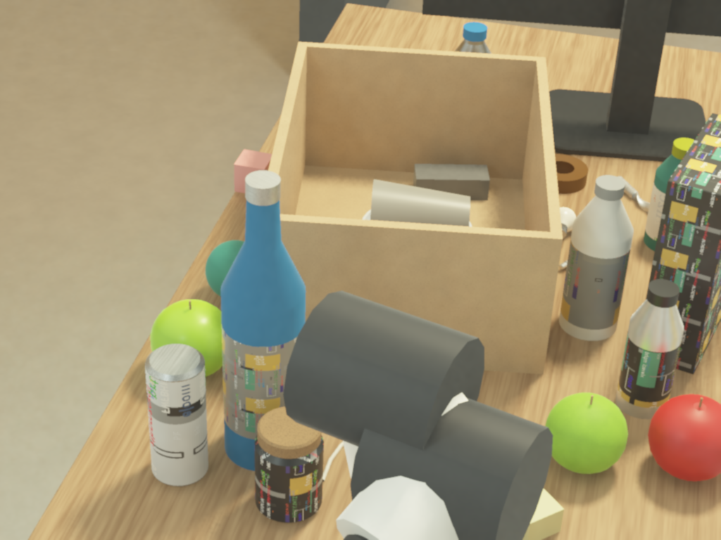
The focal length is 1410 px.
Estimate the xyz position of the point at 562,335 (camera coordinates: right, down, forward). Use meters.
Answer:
(0.220, 0.071, 1.533)

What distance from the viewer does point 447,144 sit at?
1771 millimetres

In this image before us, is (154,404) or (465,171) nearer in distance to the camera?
(154,404)

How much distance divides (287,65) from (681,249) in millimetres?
2461

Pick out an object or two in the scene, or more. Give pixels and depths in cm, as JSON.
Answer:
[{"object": "block", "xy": [454, 179], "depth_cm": 173.1}, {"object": "bottle", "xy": [597, 264], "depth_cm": 147.0}]

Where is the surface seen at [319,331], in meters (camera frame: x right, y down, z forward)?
(-0.024, 0.036, 0.836)

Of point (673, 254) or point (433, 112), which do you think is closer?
point (673, 254)

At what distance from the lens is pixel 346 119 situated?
1.76m

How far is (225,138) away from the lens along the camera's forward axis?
11.249 ft

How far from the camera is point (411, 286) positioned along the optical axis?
56.02 inches

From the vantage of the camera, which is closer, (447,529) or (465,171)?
(447,529)

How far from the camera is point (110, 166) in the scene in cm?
329.8

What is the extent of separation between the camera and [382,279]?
1.42m

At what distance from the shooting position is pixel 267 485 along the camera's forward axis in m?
1.26

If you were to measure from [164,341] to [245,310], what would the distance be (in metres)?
0.20

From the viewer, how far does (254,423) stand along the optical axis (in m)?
1.31

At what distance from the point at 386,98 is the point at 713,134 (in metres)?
0.44

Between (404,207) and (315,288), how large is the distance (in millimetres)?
138
